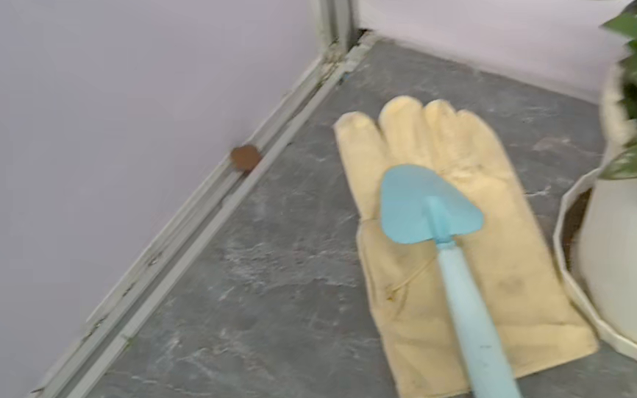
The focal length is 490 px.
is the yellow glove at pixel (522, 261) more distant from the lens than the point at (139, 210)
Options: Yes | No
No
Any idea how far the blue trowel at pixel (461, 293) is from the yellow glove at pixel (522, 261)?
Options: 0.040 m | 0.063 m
0.063 m
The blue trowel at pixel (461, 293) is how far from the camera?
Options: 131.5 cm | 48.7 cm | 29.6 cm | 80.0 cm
29.6 cm
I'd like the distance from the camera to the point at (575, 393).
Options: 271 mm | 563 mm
271 mm
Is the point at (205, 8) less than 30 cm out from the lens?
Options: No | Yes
No
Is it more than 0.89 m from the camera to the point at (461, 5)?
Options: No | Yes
No
